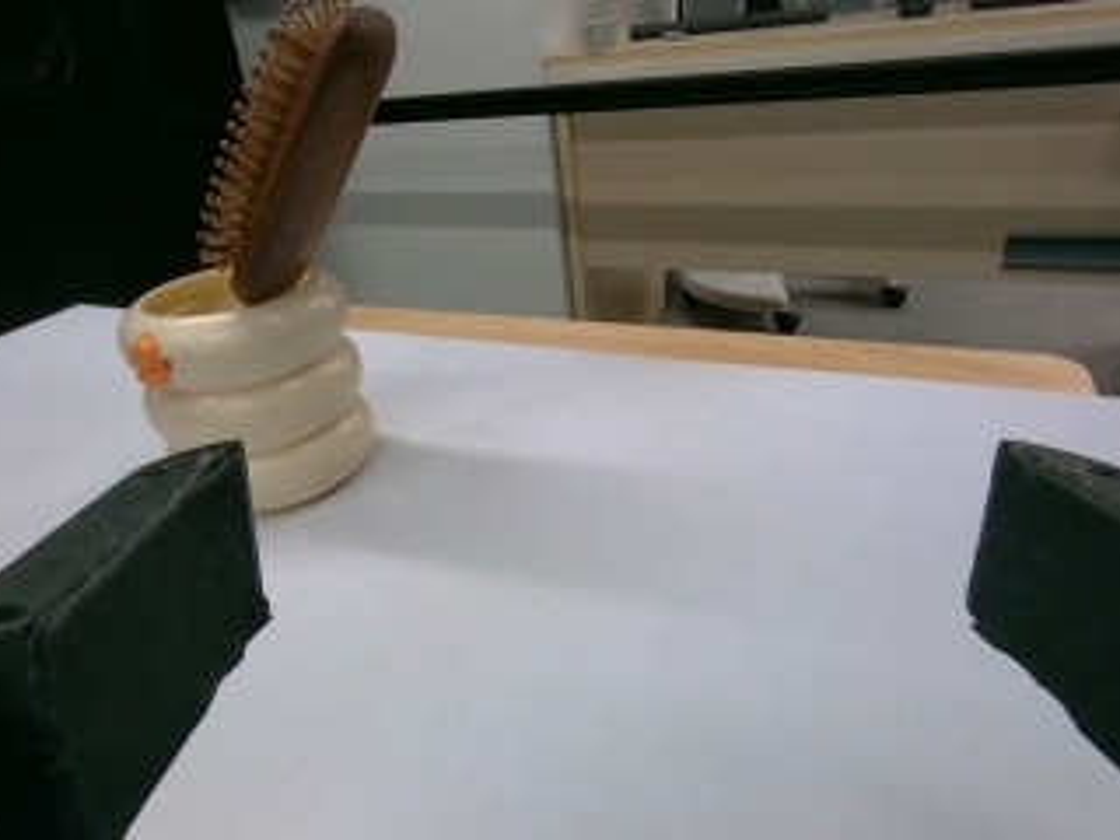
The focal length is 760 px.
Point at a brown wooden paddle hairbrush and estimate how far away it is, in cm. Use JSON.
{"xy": [313, 96], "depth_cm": 27.2}
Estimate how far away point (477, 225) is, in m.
1.643
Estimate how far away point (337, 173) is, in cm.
31.3
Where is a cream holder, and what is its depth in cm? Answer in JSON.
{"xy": [250, 369], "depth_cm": 32.5}
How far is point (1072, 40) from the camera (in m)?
1.047
